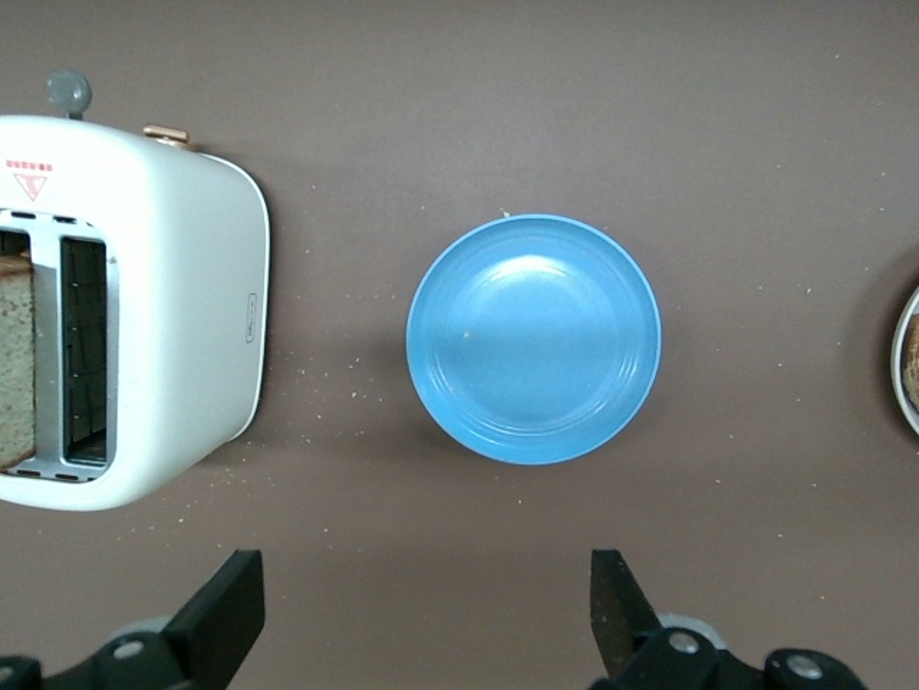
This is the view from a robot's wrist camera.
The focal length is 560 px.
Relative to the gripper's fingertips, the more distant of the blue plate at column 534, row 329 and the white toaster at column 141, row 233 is the blue plate.
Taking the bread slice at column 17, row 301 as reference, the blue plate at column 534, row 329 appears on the right side in the photo.
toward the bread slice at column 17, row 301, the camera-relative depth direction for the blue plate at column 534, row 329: closer
